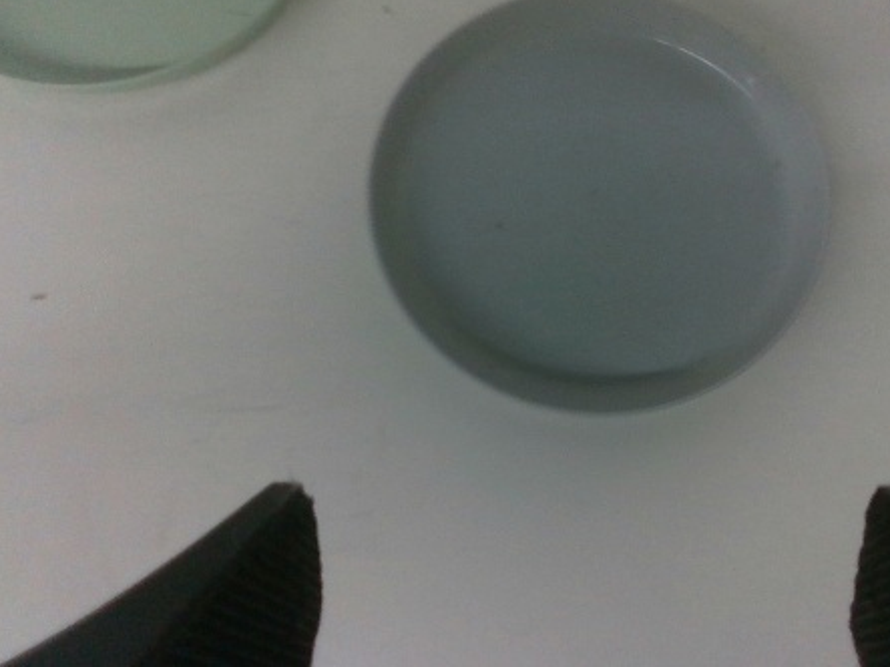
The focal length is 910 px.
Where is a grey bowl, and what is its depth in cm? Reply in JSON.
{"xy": [601, 197], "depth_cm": 39.2}
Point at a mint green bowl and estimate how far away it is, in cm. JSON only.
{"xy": [101, 3], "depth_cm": 41.2}
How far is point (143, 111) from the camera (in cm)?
39.8
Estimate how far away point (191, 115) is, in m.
0.397
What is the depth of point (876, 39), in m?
0.421
